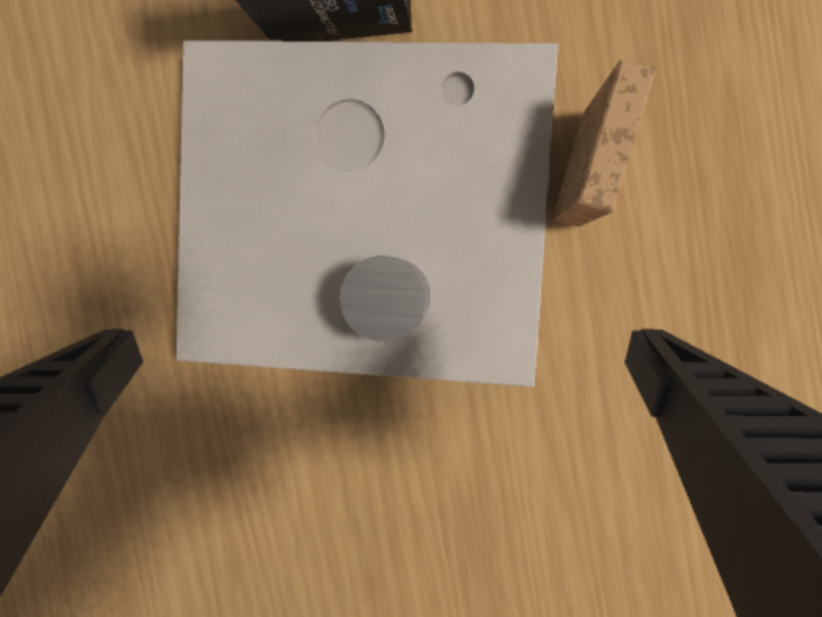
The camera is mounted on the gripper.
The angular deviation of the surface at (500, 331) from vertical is 90 degrees.
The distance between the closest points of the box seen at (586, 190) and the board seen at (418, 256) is 0.4 cm.
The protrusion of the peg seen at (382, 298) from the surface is 2.6 cm.
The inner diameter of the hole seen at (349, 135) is 2.8 cm.
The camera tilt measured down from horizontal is 83 degrees.
